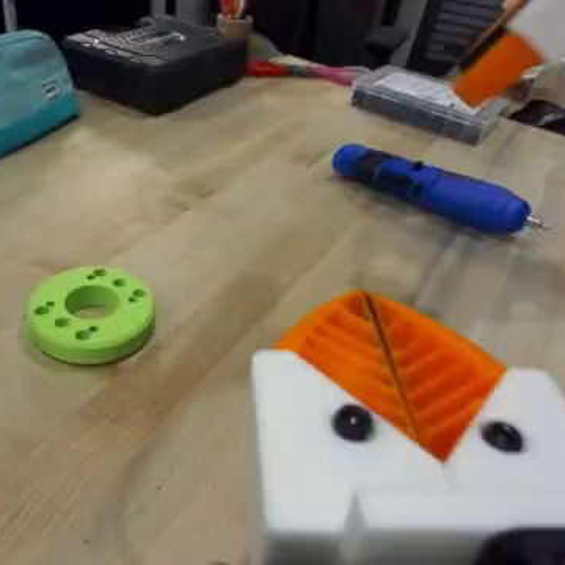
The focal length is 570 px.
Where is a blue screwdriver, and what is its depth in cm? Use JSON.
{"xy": [470, 201], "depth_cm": 56.5}
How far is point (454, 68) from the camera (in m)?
1.579
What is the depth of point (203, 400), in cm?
37.1
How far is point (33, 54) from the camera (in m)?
0.636
